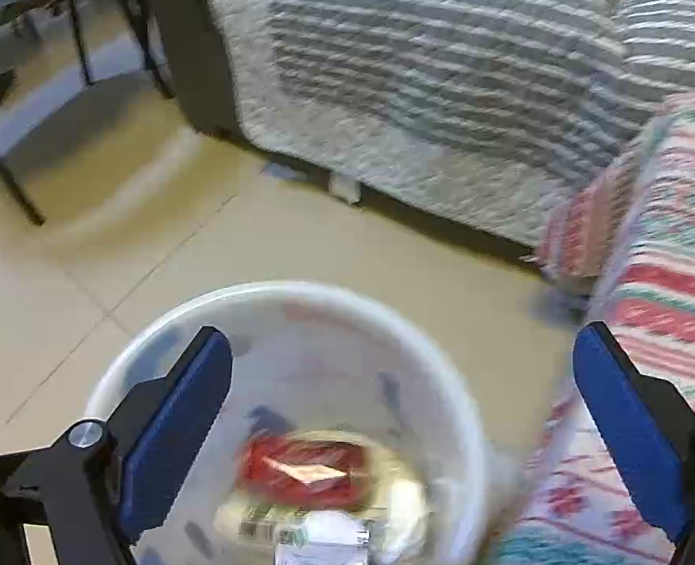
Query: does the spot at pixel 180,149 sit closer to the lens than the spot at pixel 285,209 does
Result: nope
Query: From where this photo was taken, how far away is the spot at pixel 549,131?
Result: 429 millimeters
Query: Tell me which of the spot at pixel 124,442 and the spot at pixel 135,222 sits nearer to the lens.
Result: the spot at pixel 124,442
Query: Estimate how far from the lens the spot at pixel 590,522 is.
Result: 151 millimeters
